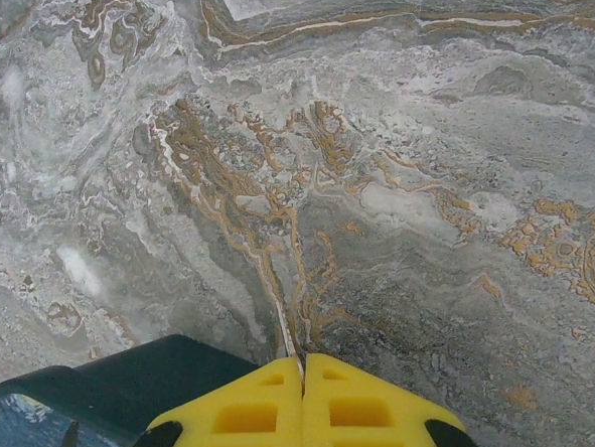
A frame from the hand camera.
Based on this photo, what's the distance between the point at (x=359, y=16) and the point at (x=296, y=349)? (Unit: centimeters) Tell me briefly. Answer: The distance separating the point at (x=359, y=16) and the point at (x=296, y=349) is roughly 13.8 cm.
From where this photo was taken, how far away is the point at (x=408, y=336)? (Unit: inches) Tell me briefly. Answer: Along the camera's viewing axis, the point at (x=408, y=336) is 5.8 in out.
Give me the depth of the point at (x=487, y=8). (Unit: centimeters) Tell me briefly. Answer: The z-distance from the camera to the point at (x=487, y=8) is 14.6 cm.
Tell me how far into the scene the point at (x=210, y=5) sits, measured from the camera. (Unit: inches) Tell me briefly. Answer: Looking through the camera, the point at (x=210, y=5) is about 7.1 in away.
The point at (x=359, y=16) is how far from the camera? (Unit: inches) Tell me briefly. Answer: In camera coordinates, the point at (x=359, y=16) has a depth of 6.3 in.
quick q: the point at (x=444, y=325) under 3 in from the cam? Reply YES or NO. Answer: NO
